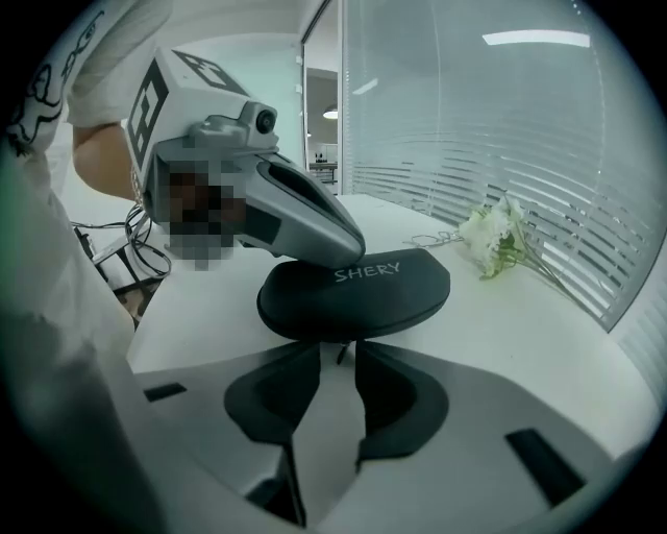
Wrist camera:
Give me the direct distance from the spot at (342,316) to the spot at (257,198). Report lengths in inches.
3.9 inches.
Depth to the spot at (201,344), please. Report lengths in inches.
4.5 inches.
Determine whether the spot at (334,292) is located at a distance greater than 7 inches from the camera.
No.
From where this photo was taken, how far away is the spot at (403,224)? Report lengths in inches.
13.5 inches.
